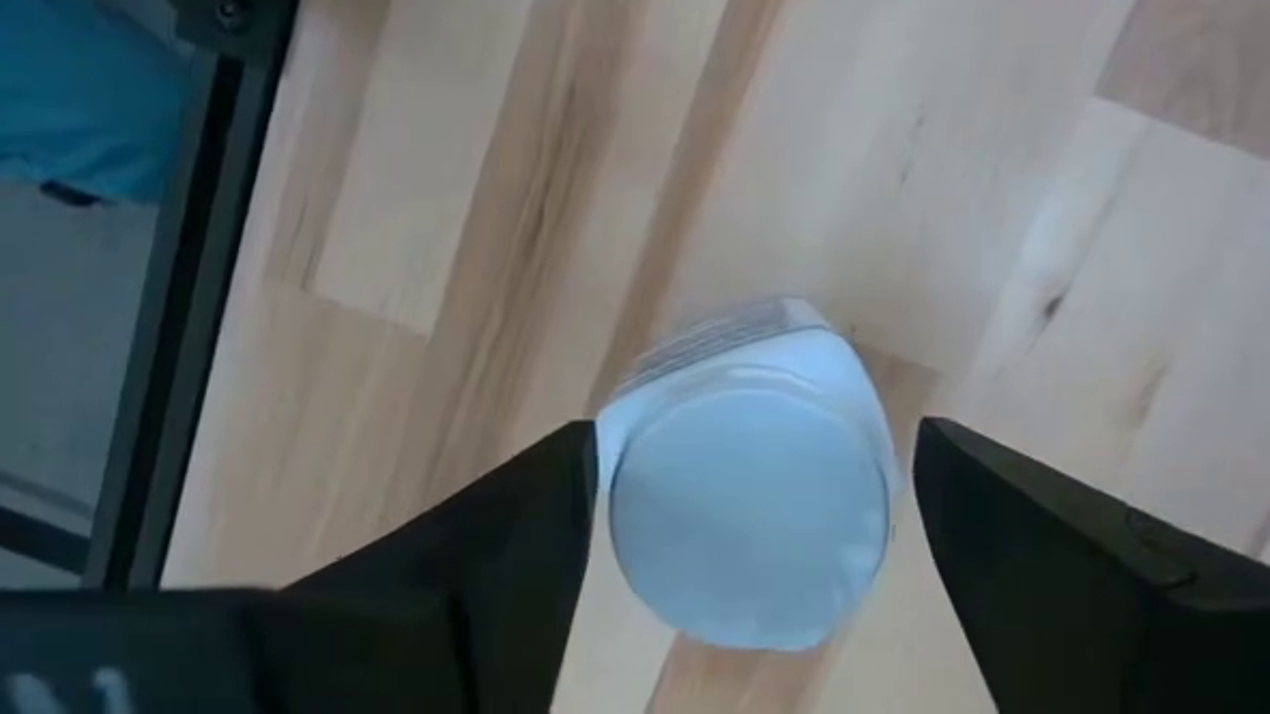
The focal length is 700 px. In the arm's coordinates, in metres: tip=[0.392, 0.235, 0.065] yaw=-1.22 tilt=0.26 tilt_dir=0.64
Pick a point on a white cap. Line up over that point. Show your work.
White cap: at (746, 510)
Where the gripper would land: (760, 451)
Gap right in the image ~ -0.002 m
Gap up in the image ~ -0.003 m
Image right, in the arm's axes = (cos(yaw), sin(yaw)) = (cos(-1.22), sin(-1.22)) = (0.344, -0.939)
Image up, in the arm's axes = (-sin(yaw), cos(yaw)) = (0.939, 0.344)
Move = gap right * image right + gap up * image up = -0.002 * (0.344, -0.939) + (-0.003) * (0.939, 0.344) = (-0.004, 0.001) m
Goal = tip + move = (0.392, 0.235) + (-0.004, 0.001) = (0.388, 0.236) m
Length of the move = sqrt((-0.004)**2 + 0.001**2) = 0.004 m
Lined up to begin with (within 0.02 m)? 0.004 < 0.02, so yes
